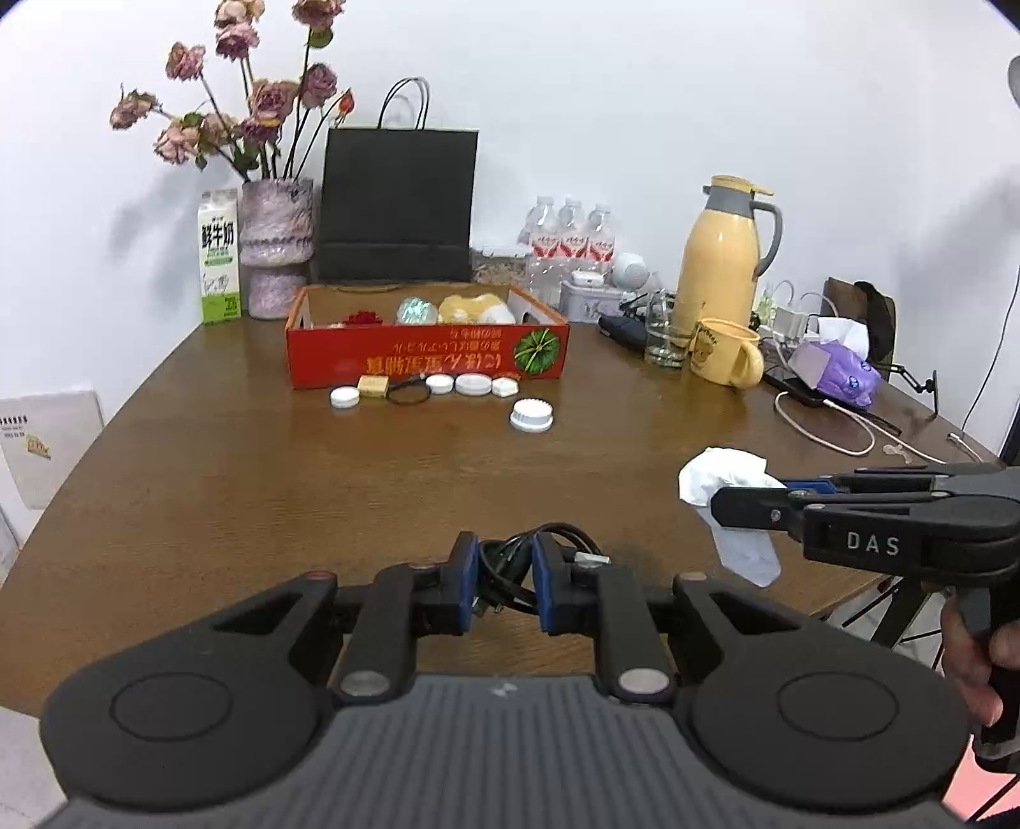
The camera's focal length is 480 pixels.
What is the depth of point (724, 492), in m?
0.204
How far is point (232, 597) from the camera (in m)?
0.242
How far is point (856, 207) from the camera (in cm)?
103.1
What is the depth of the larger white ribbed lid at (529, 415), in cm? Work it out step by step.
Actual size ≈ 4.4 cm
Endpoints: (509, 415), (553, 415)
Size in the image = 553 − 509 = 44 px
Distance = focal length × actual size / size in the image = 480 × 4.4 / 44 = 48.0 cm
